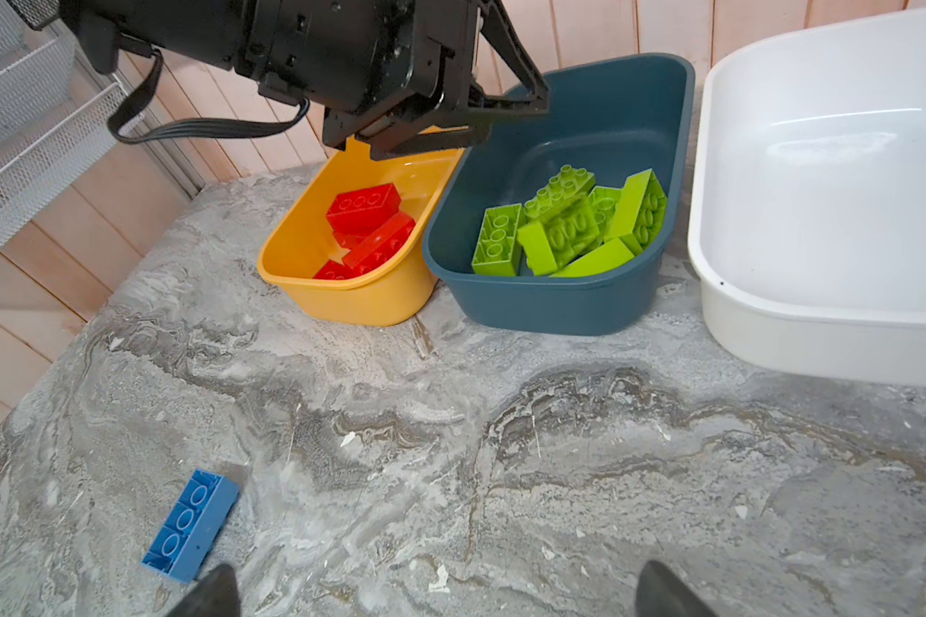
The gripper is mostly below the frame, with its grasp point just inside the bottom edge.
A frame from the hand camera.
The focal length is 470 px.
- the white tub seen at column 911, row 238 distance from fingertips: 352 mm.
- the dark teal container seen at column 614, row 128 distance from fingertips: 440 mm.
- the blue lego distance from fingertips: 301 mm.
